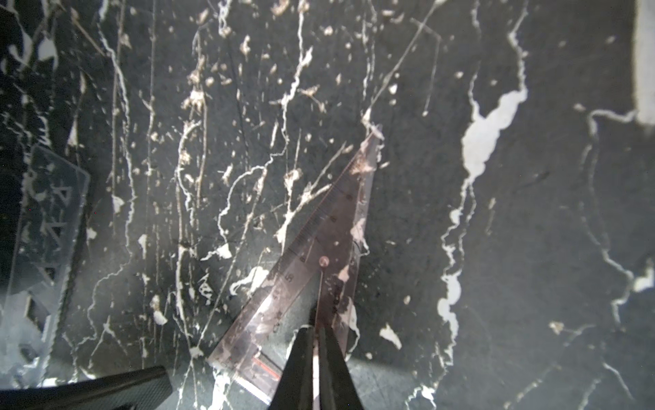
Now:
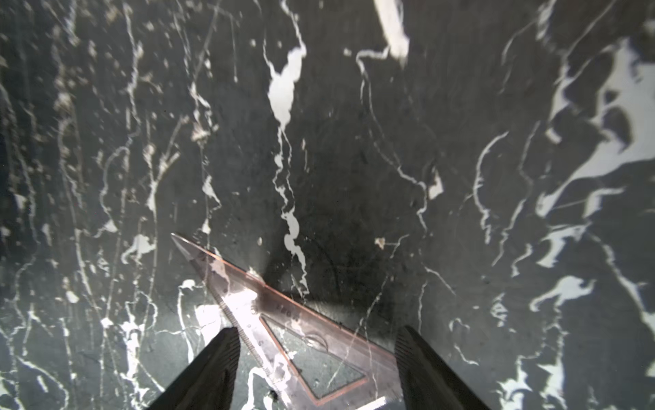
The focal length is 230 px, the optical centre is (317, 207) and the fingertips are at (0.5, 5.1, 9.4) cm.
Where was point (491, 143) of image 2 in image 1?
out of view
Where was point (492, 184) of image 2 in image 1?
out of view
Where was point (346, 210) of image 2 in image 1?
[525, 285]
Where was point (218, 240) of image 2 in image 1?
[356, 290]
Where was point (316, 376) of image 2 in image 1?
out of view
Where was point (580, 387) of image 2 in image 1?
out of view
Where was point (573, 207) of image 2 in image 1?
out of view
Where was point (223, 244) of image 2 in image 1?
[361, 296]
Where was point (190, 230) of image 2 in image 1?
[323, 274]
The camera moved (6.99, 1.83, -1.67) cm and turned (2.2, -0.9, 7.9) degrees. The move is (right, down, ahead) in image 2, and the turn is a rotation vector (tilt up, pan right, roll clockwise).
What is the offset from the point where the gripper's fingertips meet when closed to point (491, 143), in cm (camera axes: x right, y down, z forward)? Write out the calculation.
Match in image 1: out of view, so can't triangulate
Estimated depth: about 8.9 cm
Right of the camera: about 6.8 cm
Down from the camera: about -2.3 cm
Offset = (right, down, depth) - fingertips = (6.8, -2.3, 8.9) - (0.5, 5.1, 9.4) = (6.3, -7.4, -0.5) cm
Between the fingers? no
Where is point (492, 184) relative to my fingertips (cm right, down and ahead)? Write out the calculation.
Match in image 1: out of view, so can't triangulate
Estimated depth: about 9.1 cm
Right of the camera = (x - centre x) * depth / focal length = (492 - 317) * 9.1 / 230 = 6.9 cm
Down from the camera = (y - centre y) * depth / focal length = (184 - 207) * 9.1 / 230 = -0.9 cm
Offset = (right, down, depth) - fingertips = (6.9, -0.9, 9.1) - (0.5, 5.1, 9.4) = (6.4, -6.0, -0.3) cm
Between the fingers? no
